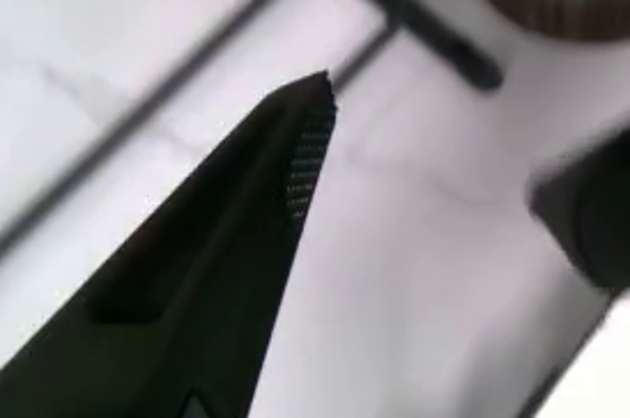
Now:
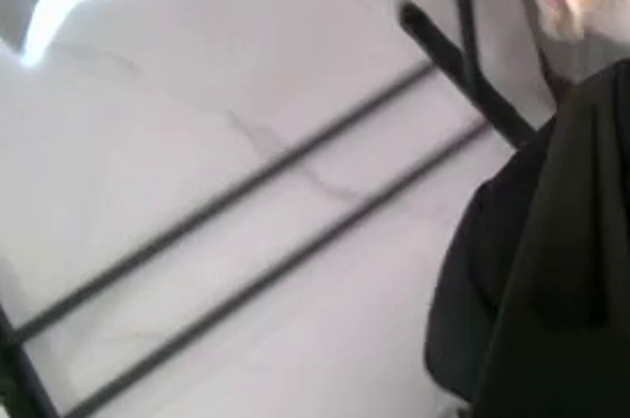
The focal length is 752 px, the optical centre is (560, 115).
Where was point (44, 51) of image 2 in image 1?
out of view
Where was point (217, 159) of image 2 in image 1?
[37, 131]
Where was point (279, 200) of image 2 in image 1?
[134, 173]
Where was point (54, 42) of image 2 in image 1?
out of view
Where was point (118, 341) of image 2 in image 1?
out of view
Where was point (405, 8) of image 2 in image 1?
out of view
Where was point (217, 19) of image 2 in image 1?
out of view
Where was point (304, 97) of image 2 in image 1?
[138, 25]
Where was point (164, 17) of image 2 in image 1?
out of view
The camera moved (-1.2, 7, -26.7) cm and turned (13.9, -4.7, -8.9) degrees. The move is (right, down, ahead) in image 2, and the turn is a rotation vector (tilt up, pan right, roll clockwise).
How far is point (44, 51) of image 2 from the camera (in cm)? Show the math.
Match in image 1: out of view, so can't triangulate
Depth by eye: about 119.6 cm
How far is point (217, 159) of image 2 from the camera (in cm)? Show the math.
Match in image 1: (37, 131)
Lens distortion: too large to triangulate
Depth by eye: about 112.2 cm
